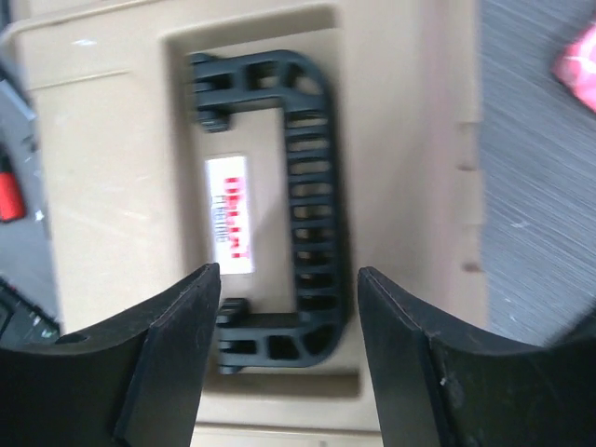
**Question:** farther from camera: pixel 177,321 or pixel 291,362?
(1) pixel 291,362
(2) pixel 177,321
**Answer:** 1

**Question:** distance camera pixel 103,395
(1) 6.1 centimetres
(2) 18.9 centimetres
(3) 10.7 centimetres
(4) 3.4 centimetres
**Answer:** 1

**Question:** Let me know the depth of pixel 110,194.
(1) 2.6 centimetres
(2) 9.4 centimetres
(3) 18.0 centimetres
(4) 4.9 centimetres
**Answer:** 3

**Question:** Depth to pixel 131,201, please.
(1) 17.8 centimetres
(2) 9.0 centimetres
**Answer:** 1

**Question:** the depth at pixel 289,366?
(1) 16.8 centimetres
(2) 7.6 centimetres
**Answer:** 1

